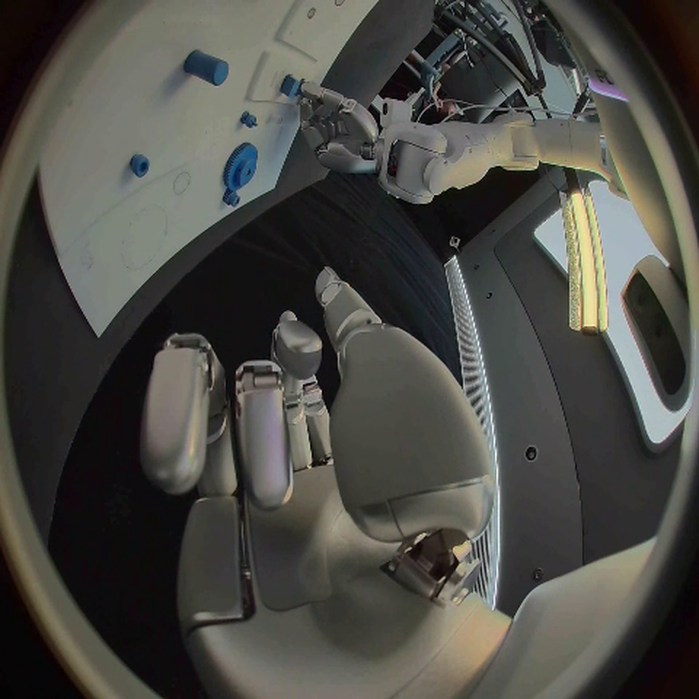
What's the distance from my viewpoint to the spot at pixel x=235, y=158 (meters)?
Maybe 0.186 m.
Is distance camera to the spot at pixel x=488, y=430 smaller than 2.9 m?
yes
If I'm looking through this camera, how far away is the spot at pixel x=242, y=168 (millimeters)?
The camera is 202 mm from the spot at pixel x=242, y=168.
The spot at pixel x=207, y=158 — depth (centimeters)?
The spot at pixel x=207, y=158 sits about 15.1 cm away.
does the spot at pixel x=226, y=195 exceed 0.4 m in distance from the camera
no
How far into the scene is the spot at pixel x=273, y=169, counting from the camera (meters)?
Roughly 0.308 m.
